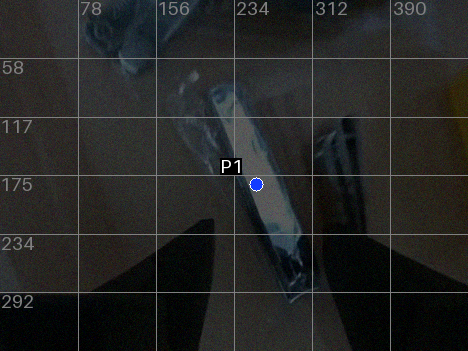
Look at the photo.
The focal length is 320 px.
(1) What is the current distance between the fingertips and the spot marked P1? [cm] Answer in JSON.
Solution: {"result_cm": 1.6}
